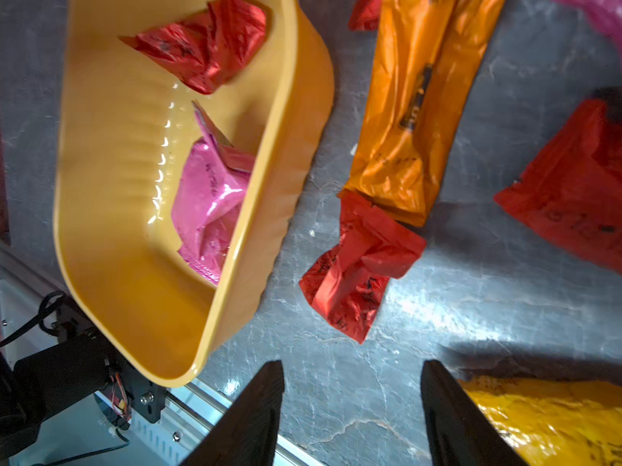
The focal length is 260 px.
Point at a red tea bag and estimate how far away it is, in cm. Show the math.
Location: (377, 251)
Edge pixels: (320, 314), (387, 214)
Apparent span = √((387 - 320)² + (314 - 214)²) = 120 px
True span ≈ 6.2 cm
Depth = focal length × true span / apparent span = 260 × 6.2 / 120 = 13.4 cm
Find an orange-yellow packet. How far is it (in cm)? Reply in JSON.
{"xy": [434, 34], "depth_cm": 11.5}
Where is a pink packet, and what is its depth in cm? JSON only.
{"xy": [211, 191], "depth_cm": 15.7}
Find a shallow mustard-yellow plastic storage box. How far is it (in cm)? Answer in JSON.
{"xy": [167, 317], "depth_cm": 21.1}
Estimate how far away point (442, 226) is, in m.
0.156
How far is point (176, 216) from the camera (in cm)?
17.4
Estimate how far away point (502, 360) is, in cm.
15.3
